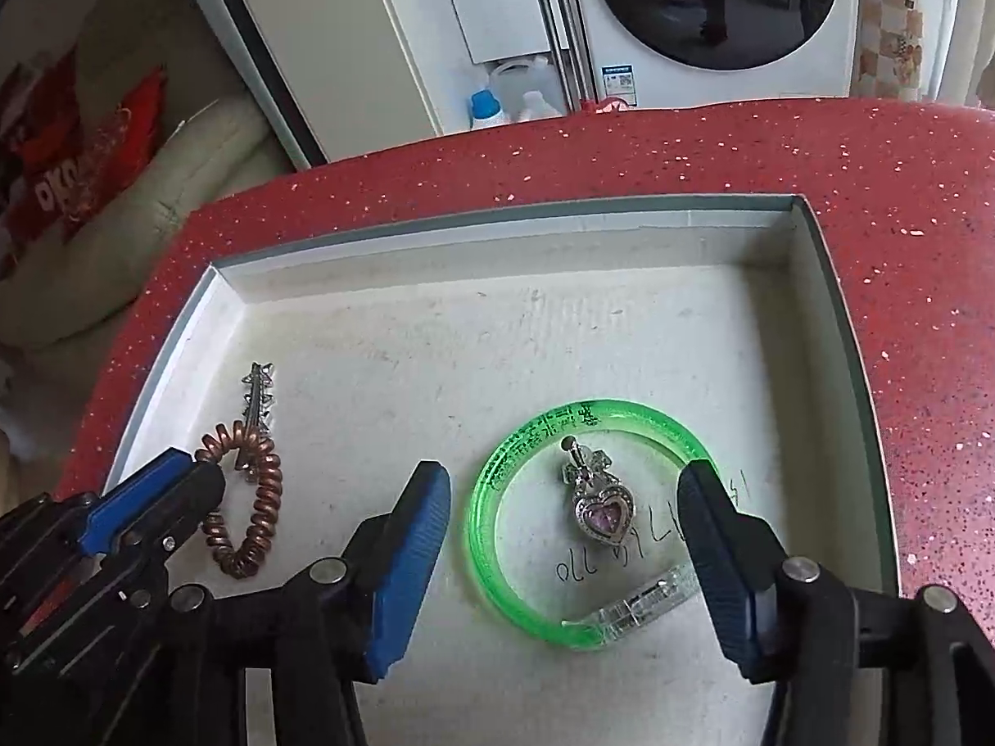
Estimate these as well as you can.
**Edge to edge, how wide is the silver heart pendant?**
about 0.016m

**how far is the shallow white tray located at (829, 296) from the silver heart pendant located at (604, 508) in real life**
about 0.097m

